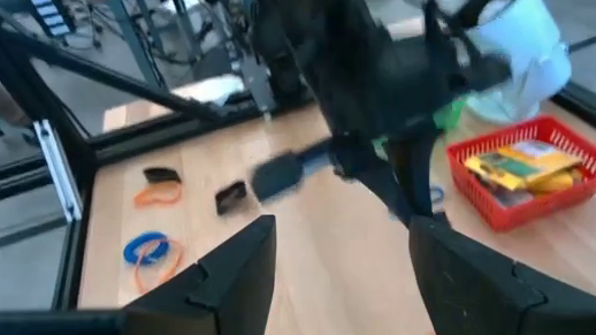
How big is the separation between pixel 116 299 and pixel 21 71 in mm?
330

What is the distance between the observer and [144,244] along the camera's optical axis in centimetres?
48.7

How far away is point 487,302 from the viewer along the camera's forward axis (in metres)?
0.068

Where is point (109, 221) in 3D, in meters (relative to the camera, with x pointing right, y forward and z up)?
(-0.266, 0.537, -0.077)

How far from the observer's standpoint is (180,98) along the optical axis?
61.2 centimetres

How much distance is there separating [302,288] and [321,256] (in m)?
0.046

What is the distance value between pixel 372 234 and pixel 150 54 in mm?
1718

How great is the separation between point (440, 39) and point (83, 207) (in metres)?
0.555

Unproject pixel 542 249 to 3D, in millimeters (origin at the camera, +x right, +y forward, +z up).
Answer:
(265, 391, -88)

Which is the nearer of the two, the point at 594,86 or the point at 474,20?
the point at 474,20

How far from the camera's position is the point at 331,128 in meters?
0.248

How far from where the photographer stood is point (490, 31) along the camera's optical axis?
0.454 m

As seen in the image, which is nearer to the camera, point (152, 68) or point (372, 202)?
point (372, 202)

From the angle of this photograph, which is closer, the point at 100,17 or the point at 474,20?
the point at 474,20

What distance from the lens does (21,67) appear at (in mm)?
507

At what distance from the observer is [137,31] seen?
175.5 centimetres

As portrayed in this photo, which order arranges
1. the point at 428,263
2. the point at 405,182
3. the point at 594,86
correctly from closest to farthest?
the point at 428,263 → the point at 405,182 → the point at 594,86

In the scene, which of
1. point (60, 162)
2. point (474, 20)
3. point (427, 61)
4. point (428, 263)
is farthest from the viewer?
point (60, 162)

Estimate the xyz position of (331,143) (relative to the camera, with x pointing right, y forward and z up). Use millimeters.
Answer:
(23, 246, 16)

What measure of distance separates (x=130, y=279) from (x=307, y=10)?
1.296 ft

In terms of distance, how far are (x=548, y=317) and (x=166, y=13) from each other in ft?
10.867

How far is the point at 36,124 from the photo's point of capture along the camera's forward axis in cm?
55.1

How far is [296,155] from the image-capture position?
239 millimetres
